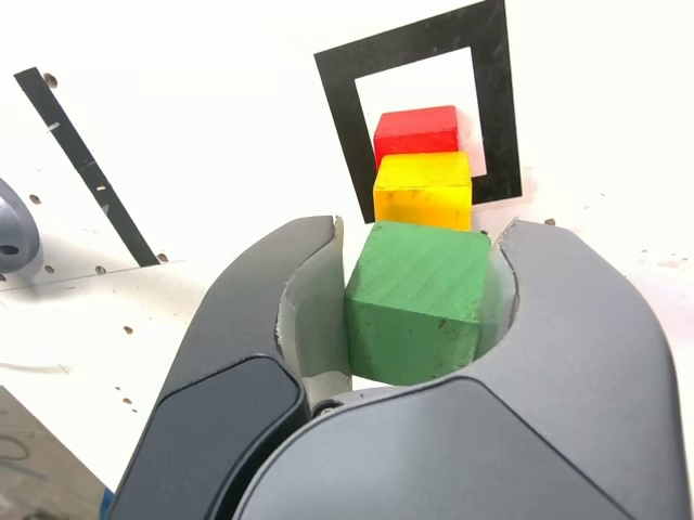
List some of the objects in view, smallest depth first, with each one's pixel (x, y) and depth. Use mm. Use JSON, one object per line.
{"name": "yellow block", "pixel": [431, 189], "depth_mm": 170}
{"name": "red block", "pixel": [434, 129], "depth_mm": 199}

